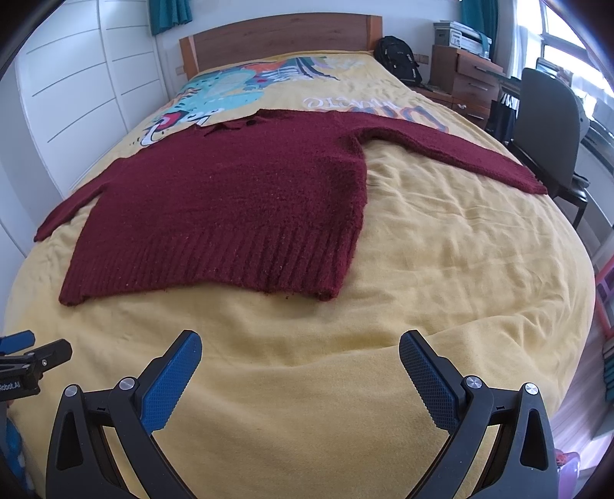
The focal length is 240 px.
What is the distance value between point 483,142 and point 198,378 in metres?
0.684

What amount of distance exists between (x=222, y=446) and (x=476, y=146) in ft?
1.985

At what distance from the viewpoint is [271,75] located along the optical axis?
1004 millimetres

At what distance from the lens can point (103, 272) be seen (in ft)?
0.741

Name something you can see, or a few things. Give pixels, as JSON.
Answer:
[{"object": "black backpack", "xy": [399, 57]}, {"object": "wooden headboard", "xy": [280, 38]}, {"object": "dark chair", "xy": [548, 123]}]

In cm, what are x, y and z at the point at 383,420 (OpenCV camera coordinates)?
(5.2, 10.2, 12.1)

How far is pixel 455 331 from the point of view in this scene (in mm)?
154

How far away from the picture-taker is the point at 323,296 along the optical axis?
193 millimetres

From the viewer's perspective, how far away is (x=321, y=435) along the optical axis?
0.120 metres

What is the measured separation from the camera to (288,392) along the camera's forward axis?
0.143 m

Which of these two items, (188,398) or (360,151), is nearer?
(188,398)

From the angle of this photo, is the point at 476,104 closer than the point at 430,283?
No

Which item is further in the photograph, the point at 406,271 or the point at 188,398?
the point at 406,271

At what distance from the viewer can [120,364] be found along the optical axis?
0.514ft

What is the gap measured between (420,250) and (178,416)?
255mm

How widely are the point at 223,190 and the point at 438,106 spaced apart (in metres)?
0.796

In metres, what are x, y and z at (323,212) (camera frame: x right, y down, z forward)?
(0.021, -0.049, 0.237)

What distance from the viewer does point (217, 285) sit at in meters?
0.206
